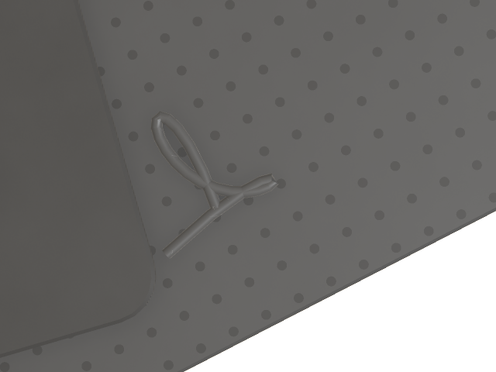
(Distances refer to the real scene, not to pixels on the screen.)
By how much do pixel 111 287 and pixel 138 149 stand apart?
0.07m

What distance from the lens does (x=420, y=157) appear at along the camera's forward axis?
661 millimetres

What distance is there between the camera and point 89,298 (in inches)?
25.60

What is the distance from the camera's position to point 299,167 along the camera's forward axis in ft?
2.17

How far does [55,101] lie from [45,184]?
0.04 meters

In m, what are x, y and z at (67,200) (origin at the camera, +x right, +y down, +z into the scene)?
(-0.096, 0.008, 0.651)

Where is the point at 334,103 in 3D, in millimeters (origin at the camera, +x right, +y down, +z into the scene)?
(47, -45, 662)

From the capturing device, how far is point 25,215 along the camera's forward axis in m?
0.65

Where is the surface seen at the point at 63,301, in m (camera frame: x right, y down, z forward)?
(-0.098, 0.061, 0.650)

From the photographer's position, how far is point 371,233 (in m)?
0.66

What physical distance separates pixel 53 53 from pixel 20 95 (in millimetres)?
29

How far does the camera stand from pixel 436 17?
0.66m

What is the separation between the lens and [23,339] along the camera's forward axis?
65.0cm

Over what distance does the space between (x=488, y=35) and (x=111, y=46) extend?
203 mm

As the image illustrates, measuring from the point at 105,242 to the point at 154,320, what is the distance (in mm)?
51

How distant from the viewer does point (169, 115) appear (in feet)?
2.15

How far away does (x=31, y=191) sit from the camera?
651 millimetres

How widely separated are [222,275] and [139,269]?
0.04 m
